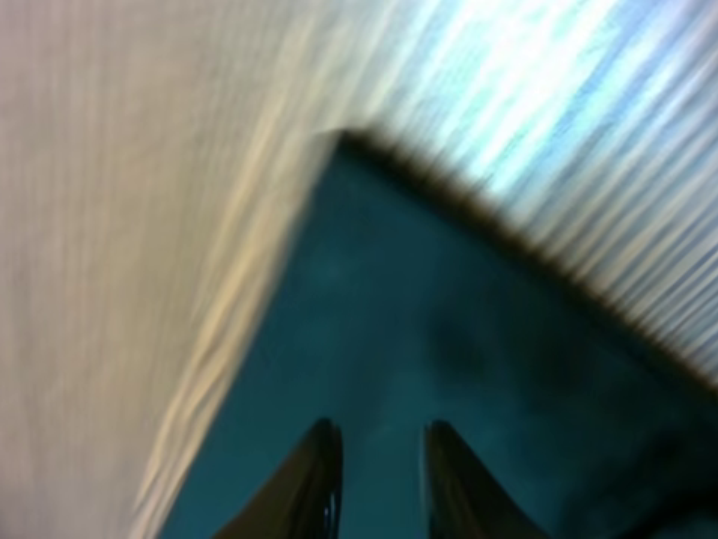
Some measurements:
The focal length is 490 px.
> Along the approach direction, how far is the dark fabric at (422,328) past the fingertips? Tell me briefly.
Close to 5.3 centimeters.
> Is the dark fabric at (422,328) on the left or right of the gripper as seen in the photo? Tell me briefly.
Right, judging by the image.
